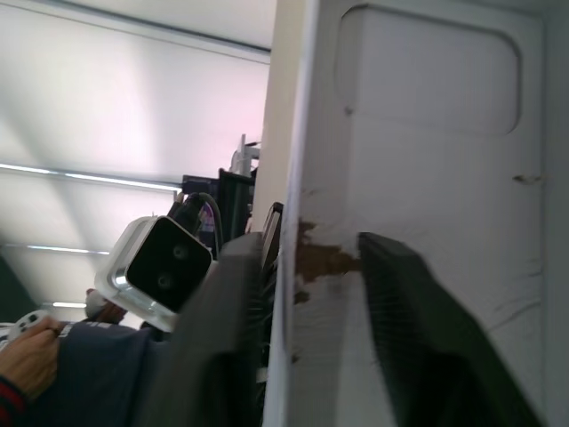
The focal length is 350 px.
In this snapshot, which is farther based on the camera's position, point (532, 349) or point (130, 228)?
point (130, 228)

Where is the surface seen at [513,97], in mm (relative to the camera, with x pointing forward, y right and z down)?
(116, 78, -39)

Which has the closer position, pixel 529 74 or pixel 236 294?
pixel 236 294

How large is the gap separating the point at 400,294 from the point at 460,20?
0.098 m

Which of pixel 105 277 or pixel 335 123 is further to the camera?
pixel 105 277

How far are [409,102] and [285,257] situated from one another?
62 mm

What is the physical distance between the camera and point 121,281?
0.578ft

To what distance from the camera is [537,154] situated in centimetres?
11.5

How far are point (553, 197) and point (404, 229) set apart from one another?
56mm

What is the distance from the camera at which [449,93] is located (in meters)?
0.115

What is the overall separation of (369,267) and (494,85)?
0.079 metres

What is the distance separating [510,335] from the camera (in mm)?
108

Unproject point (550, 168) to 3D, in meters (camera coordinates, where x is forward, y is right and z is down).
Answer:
(0.116, 0.091, -0.015)

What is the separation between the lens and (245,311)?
0.065 metres

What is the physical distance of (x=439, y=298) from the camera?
0.228ft

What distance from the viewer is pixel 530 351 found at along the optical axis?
10.9cm

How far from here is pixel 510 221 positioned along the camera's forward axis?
0.112 metres

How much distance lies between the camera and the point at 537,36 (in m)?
0.118

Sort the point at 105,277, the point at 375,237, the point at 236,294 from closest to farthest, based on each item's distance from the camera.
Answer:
the point at 236,294 < the point at 375,237 < the point at 105,277

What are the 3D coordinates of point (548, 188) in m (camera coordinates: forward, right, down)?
(0.116, 0.090, -0.008)

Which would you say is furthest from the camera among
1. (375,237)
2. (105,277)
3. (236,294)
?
(105,277)

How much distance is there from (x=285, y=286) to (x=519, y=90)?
0.102m

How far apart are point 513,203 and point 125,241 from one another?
170mm
